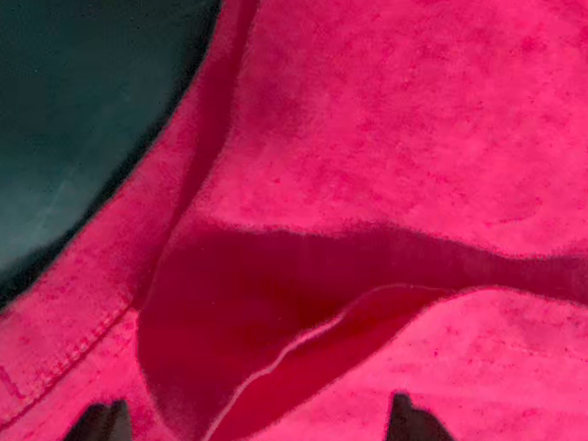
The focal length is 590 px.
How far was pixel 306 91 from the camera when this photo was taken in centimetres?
13.8

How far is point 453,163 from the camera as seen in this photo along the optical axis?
16.0 centimetres

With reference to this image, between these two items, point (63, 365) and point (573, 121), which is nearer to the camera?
point (63, 365)

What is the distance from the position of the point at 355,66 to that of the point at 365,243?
0.144 ft

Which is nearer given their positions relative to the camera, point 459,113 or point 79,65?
point 79,65

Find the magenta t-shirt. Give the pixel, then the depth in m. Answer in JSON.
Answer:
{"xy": [477, 10], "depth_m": 0.149}

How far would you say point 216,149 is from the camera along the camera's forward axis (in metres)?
0.134

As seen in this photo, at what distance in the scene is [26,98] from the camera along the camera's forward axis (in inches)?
4.65

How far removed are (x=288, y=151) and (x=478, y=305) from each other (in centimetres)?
7.4

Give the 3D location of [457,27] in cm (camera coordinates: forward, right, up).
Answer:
(14.8, 4.2, 4.7)

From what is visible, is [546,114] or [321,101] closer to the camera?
[321,101]

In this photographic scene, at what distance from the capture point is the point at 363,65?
0.467 feet

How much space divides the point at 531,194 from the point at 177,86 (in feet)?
0.351

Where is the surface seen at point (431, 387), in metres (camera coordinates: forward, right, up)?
(0.183, 0.039, -0.043)

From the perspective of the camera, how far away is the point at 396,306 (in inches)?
6.38

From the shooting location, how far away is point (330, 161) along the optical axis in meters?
0.146

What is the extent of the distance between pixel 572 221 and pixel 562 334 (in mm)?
33

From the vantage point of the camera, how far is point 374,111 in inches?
5.80
